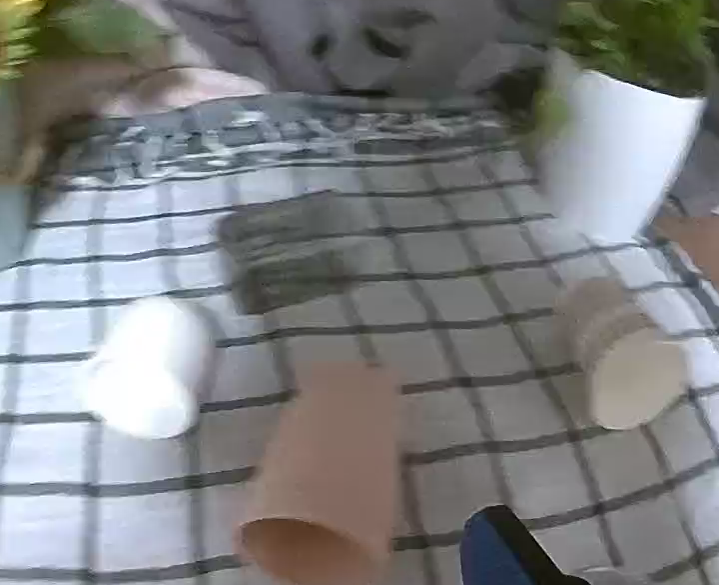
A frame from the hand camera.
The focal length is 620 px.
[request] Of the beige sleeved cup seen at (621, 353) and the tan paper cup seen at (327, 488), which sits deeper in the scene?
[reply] The beige sleeved cup lies farther out.
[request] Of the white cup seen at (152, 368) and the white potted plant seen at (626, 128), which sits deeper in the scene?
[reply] The white potted plant lies farther out.
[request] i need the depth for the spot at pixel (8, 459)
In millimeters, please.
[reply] 317 mm or so.
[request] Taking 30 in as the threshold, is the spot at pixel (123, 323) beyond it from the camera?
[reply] no
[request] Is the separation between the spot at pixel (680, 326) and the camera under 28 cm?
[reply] no
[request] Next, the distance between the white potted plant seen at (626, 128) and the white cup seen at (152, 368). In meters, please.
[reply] Around 0.39 m.
